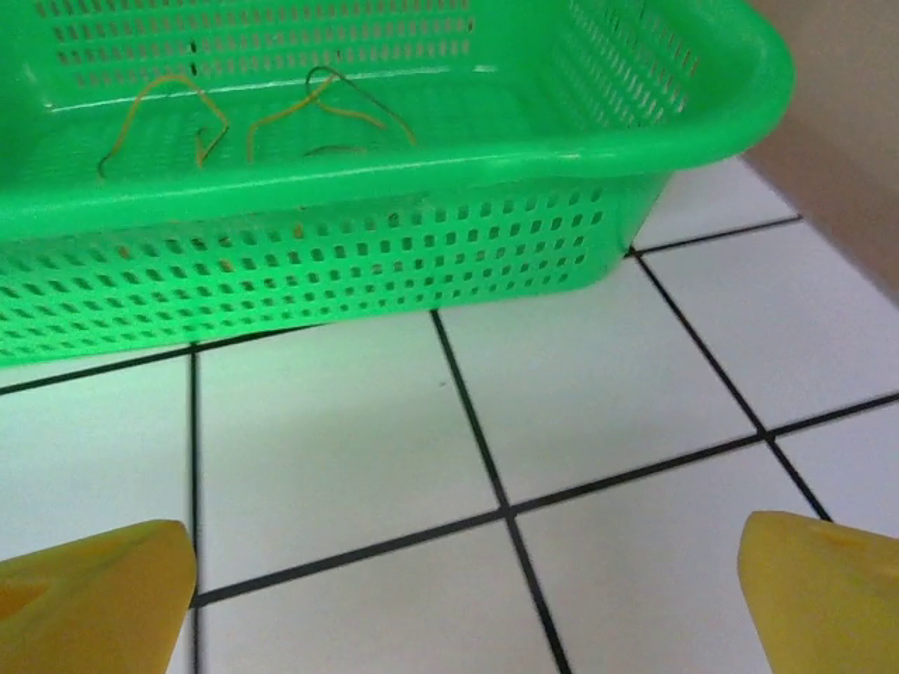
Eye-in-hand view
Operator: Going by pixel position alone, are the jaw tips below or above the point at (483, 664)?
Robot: above
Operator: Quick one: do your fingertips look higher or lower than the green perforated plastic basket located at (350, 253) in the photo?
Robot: lower
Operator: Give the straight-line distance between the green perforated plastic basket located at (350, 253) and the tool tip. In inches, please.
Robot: 4.4
